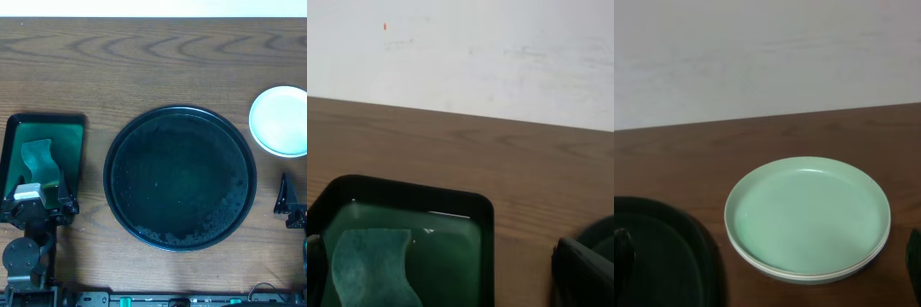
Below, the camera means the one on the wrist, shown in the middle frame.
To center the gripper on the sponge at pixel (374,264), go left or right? left
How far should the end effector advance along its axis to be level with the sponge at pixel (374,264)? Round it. 10 cm
